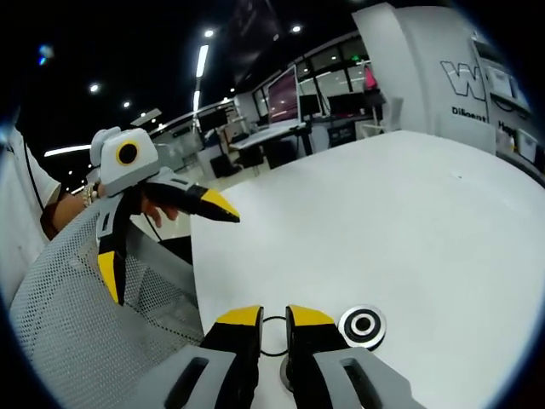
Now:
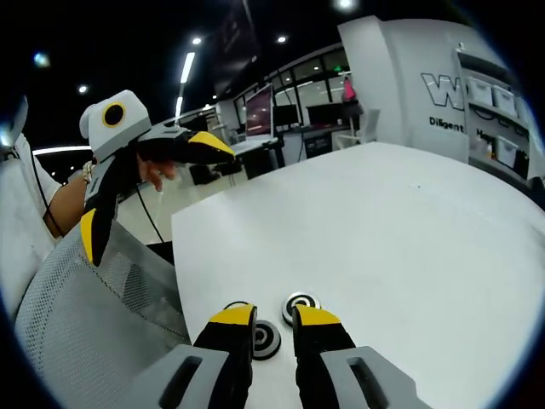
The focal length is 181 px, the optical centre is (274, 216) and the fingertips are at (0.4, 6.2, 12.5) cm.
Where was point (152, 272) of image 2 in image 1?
[165, 274]
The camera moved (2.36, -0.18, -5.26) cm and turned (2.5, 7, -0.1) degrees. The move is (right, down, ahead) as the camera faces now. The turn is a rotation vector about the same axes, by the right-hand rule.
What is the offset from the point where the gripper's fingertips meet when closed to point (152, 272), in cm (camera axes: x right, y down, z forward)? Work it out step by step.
Same point in image 1: (165, 274)
Lens distortion: too large to triangulate
Estimated depth ≈ 26.2 cm
Right of the camera ≈ -22.3 cm
Down from the camera ≈ 10.2 cm
Offset = (right, down, depth) − fingertips = (-22.3, 10.2, 26.2) − (0.4, 6.2, 12.5) = (-22.7, 4.0, 13.7) cm
Would closing now pinch that exact spot? no
